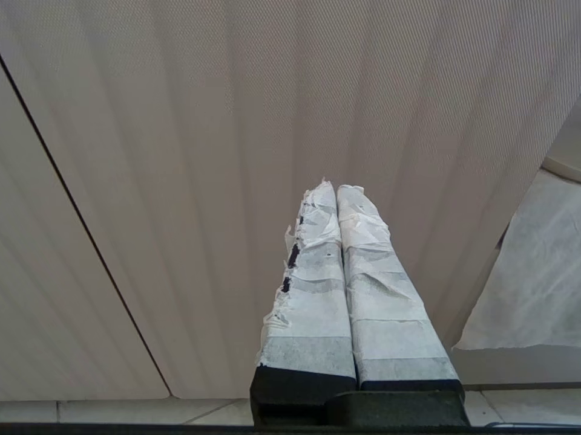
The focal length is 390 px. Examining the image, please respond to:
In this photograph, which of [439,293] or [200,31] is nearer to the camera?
[200,31]

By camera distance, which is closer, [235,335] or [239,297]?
[239,297]

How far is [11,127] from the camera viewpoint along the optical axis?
30.4cm

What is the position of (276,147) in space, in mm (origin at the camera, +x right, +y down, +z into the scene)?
(-11, -56, 317)

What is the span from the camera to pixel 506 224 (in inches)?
15.24

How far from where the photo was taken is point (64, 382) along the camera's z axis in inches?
25.05

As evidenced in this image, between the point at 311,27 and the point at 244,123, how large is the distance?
85mm

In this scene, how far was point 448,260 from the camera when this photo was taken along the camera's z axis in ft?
1.390

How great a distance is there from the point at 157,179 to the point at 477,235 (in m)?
0.313

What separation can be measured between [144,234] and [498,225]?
35.0 cm

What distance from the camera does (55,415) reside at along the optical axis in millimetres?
711

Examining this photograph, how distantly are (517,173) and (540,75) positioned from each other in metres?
0.092

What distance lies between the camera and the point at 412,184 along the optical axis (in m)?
0.348

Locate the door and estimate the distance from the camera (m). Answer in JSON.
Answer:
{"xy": [229, 120], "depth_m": 0.300}

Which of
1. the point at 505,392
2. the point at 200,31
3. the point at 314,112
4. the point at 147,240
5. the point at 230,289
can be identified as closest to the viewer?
the point at 200,31

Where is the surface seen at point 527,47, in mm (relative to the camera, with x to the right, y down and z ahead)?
(162, -117, 266)

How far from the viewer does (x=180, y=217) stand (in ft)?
1.213

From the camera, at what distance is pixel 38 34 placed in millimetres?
257
